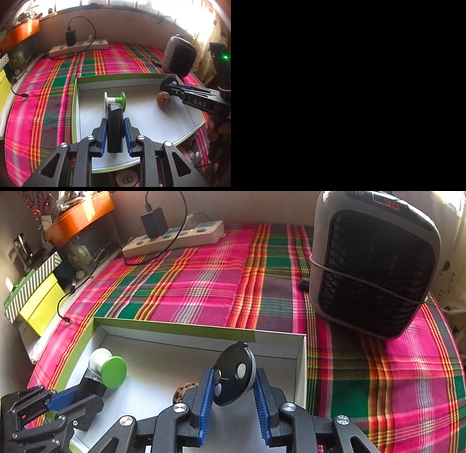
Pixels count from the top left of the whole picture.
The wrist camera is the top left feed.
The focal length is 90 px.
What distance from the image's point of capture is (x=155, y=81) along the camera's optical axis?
0.649ft

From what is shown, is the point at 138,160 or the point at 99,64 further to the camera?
the point at 99,64

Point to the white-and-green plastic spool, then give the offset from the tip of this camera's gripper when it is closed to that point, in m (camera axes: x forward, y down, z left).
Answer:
(114, 99), offset (0.000, -0.032, 0.000)

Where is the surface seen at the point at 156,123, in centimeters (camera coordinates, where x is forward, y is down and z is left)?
(14.2, 4.6, -7.3)

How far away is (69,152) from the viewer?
0.194ft

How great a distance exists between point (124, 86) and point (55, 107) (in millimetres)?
147

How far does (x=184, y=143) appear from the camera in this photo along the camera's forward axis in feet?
0.361

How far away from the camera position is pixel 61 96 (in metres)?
0.159

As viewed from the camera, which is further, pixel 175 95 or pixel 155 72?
pixel 155 72

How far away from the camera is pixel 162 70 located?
0.263m

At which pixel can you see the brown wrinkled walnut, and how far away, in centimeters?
(163, 99), 15.0 centimeters

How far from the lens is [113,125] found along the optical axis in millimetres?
103

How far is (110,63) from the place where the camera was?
246 mm

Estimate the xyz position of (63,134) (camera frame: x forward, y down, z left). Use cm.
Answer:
(11.5, 5.9, 8.2)

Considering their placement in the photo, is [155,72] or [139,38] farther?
[139,38]

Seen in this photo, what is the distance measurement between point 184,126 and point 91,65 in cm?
27.7

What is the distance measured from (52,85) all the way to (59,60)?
144 mm

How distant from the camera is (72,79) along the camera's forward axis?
0.630 ft

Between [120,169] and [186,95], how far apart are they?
5.03 inches
